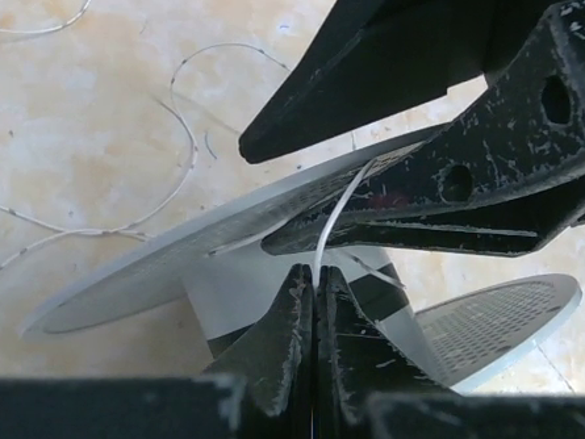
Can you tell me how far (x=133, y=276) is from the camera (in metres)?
0.177

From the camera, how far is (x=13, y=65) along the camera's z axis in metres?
0.323

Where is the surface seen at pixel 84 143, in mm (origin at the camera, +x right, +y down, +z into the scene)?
(-117, -43, 325)

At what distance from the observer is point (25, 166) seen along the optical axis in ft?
1.019

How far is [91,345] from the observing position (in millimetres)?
298

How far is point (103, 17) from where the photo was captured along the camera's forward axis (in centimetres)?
34.9

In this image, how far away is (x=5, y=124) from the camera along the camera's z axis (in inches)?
12.33

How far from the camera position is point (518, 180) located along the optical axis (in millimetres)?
93

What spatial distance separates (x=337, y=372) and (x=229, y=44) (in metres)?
0.327

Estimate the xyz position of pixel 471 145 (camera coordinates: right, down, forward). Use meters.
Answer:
(0.033, -0.014, 0.104)

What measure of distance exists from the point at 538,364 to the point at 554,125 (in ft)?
1.160

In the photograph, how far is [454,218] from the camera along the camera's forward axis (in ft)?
0.475

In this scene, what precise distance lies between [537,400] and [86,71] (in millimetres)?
346

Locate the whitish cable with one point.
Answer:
(325, 235)

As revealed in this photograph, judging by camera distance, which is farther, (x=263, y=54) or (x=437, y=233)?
(x=263, y=54)

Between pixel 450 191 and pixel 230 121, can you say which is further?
pixel 230 121

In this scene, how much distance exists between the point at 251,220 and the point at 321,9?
282mm

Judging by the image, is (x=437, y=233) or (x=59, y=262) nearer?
(x=437, y=233)
